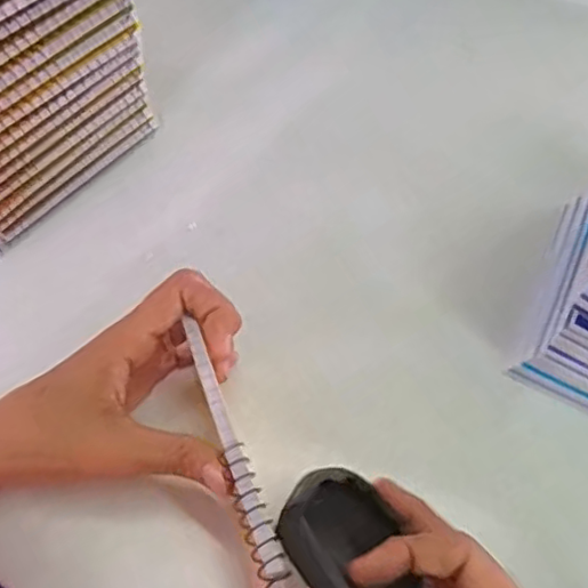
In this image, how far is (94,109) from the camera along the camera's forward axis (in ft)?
1.273

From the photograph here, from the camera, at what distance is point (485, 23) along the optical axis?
53.7 cm

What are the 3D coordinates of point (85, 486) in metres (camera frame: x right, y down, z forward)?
(-0.107, 0.096, 0.330)

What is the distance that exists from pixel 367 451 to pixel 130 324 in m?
0.153

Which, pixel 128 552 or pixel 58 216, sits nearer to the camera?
pixel 128 552

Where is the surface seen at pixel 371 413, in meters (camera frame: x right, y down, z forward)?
(0.040, 0.067, 0.385)

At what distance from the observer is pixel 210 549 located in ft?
1.085

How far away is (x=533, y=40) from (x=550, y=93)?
0.054 metres

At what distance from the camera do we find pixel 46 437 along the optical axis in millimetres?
289

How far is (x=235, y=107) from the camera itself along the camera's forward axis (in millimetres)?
469

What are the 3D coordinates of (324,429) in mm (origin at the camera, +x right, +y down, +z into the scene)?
(14, 74, 377)

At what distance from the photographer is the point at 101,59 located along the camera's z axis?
0.366 metres

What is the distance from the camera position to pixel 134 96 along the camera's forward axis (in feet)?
1.354

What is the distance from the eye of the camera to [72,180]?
41.4 cm

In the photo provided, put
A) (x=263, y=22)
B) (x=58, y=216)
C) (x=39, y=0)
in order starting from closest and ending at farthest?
(x=39, y=0)
(x=58, y=216)
(x=263, y=22)

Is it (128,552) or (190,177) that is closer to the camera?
(128,552)

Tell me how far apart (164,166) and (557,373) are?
265mm

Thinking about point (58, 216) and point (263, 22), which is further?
point (263, 22)

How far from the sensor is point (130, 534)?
0.330m

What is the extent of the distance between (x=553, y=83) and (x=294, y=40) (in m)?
0.192

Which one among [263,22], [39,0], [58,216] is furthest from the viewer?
[263,22]

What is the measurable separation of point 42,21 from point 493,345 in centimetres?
30.5

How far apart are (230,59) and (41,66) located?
7.15 inches
